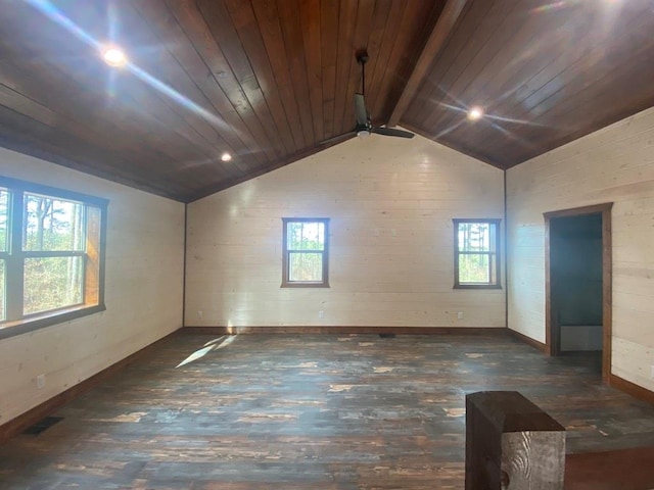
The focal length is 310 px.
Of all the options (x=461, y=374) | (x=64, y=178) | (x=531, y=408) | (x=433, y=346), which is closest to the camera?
(x=531, y=408)

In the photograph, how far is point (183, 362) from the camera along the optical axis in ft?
14.0

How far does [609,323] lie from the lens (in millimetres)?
3594

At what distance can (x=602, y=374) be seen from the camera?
3.74 m

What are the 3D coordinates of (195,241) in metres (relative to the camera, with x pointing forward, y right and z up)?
(5.85, -2.51, 0.07)

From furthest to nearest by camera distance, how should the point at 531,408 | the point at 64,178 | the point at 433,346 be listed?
1. the point at 433,346
2. the point at 64,178
3. the point at 531,408

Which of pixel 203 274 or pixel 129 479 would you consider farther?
pixel 203 274

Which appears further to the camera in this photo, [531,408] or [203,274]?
[203,274]

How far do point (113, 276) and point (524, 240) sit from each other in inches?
247

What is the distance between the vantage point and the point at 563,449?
0.52 metres

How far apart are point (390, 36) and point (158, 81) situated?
2.07 metres

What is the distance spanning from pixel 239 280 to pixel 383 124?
3.88m

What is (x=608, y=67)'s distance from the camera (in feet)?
8.98

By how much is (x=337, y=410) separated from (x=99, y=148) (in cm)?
355

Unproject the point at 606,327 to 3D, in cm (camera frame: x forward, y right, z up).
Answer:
(363, 332, -98)

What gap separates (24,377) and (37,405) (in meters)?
0.34

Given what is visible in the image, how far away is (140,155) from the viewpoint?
350 cm

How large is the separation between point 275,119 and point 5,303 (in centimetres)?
321

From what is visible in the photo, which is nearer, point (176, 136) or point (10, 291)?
point (10, 291)

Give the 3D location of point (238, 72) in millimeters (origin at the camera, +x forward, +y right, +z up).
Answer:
(2570, -743, 1448)

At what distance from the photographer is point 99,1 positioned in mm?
1625

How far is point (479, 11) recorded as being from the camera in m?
2.51

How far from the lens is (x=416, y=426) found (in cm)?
273
